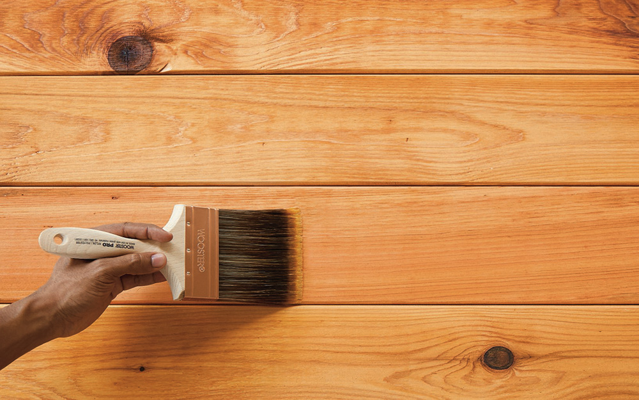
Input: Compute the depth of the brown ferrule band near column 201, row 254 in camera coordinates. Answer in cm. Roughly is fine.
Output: ~68 centimetres
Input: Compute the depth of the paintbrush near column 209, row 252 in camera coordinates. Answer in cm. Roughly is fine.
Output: ~69 centimetres
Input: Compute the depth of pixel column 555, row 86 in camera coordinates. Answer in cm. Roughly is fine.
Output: ~76 centimetres
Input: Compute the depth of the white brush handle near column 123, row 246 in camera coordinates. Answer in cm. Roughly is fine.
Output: ~65 centimetres
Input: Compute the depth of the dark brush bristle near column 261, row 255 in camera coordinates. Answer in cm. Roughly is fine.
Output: ~71 centimetres
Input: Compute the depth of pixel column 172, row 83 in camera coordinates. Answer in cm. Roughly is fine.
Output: ~76 centimetres
